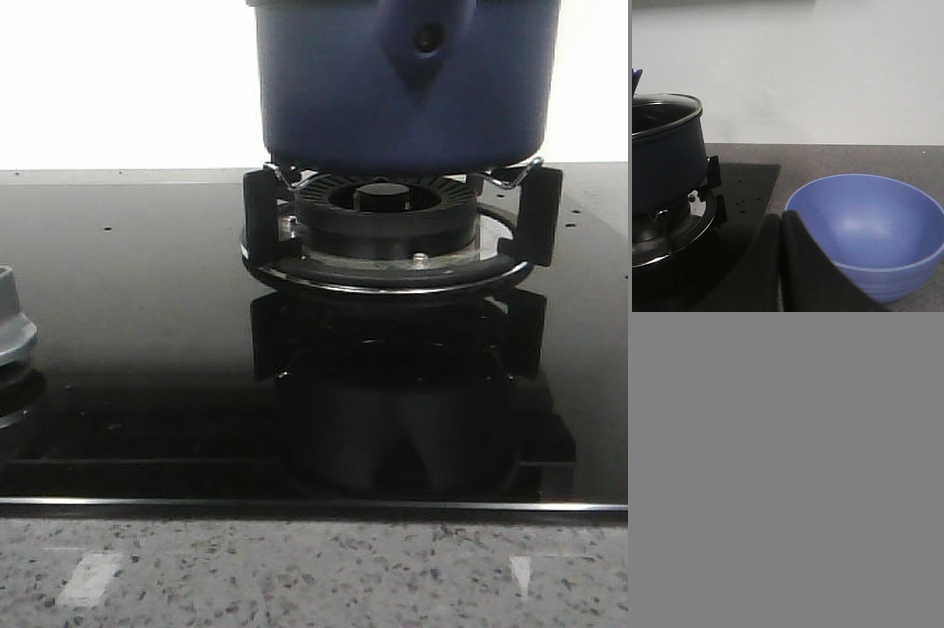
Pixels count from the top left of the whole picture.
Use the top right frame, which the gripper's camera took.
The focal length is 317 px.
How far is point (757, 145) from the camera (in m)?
0.649
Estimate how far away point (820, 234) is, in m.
0.354
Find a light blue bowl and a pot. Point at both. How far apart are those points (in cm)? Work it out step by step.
Light blue bowl: at (870, 230), depth ~ 36.4 cm
Pot: at (634, 166), depth ~ 31.0 cm
Offset in the image plane ~ 25.6 cm
Depth offset = 36.4 - 31.0 = 5.4 cm
Total distance = sqrt(offset in the image plane**2 + depth offset**2) = sqrt(25.6**2 + 5.4**2) = 26.2 cm
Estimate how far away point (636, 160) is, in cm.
30.9
